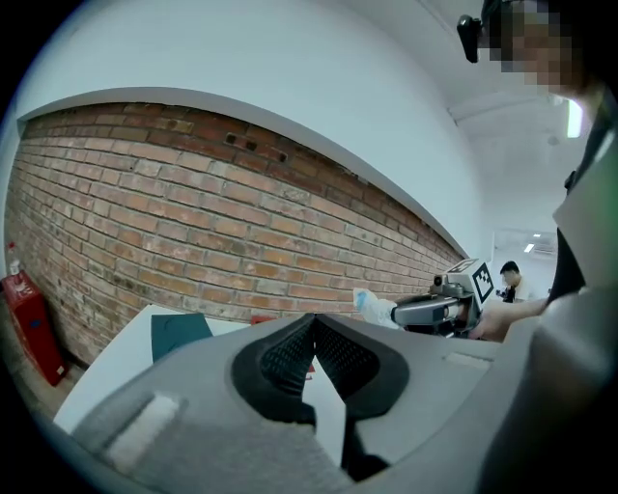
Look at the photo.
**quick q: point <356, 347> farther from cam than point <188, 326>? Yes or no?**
no

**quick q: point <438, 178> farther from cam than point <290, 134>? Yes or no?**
yes

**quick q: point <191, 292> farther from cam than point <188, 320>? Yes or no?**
yes

